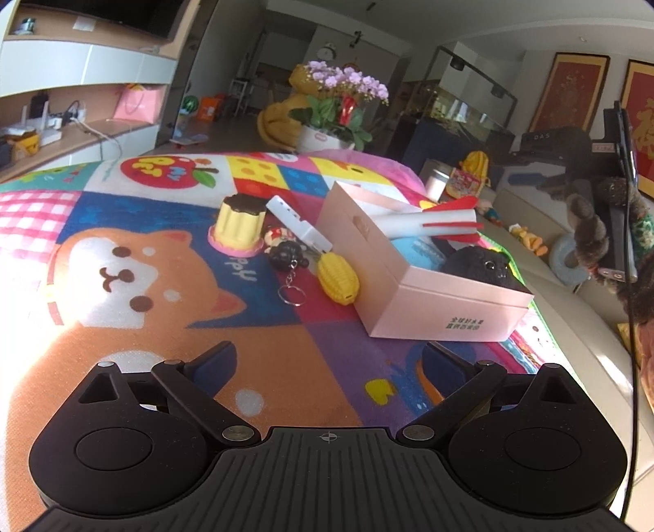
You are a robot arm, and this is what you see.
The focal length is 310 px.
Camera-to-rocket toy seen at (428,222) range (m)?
0.370 m

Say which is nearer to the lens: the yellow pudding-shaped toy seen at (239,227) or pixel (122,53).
The yellow pudding-shaped toy seen at (239,227)

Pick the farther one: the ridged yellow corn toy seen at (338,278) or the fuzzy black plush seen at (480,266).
The fuzzy black plush

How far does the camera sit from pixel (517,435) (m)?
0.052 m

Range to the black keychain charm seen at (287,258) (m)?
0.258 m

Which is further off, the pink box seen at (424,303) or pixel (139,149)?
Pixel (139,149)

